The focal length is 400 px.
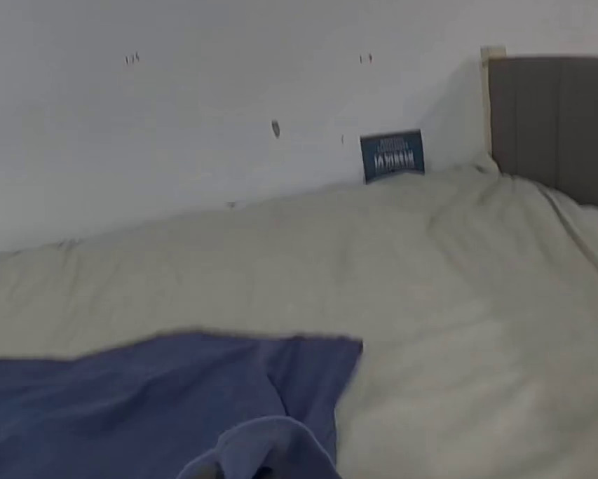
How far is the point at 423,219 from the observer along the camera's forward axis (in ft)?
2.365

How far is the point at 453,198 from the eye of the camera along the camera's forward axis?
81.0 centimetres

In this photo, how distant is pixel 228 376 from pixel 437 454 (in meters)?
0.222

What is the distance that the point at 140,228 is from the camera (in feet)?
3.197

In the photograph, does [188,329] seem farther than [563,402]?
Yes

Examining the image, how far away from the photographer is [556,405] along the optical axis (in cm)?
29.5

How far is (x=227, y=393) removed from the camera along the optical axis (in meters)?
0.369

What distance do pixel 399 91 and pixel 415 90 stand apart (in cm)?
4.5

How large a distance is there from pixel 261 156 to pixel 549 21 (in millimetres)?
1003

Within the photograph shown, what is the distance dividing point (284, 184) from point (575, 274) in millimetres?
805

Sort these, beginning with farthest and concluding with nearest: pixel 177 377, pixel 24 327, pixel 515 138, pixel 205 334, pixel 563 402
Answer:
pixel 515 138 > pixel 24 327 > pixel 205 334 > pixel 177 377 > pixel 563 402

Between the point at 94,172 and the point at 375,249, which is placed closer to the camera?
the point at 375,249

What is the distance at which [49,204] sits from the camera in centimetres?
108.6

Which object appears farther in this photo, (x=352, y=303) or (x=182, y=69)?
(x=182, y=69)

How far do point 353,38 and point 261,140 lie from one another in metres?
0.378

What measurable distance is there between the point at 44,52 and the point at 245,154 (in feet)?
2.219

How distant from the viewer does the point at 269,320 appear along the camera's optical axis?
19.54 inches

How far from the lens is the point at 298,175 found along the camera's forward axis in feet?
3.671

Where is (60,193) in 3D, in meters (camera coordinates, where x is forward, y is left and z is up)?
(1.080, 0.725, 0.162)

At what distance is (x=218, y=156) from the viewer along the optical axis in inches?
42.69

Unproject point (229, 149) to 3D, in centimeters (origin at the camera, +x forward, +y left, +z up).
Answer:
(107.9, 18.7, 25.3)

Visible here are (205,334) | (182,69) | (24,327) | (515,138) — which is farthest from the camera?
(182,69)

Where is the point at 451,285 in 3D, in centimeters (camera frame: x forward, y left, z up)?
(50.2, -20.1, -5.6)
